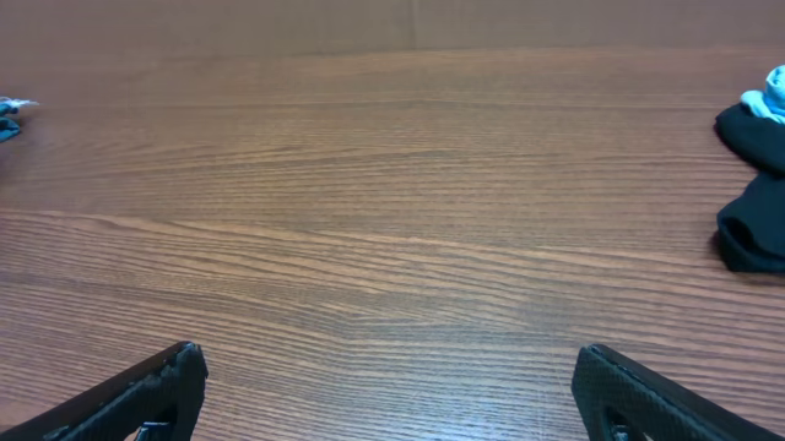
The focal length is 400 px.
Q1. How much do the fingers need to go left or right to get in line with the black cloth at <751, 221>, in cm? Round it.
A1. I'd say 24 cm right.

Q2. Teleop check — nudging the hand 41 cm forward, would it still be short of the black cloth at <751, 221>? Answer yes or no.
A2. No

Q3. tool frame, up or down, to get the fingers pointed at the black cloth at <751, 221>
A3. Go down.

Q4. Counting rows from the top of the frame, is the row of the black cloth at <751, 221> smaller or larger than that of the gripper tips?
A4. The row number is smaller for the black cloth at <751, 221>.

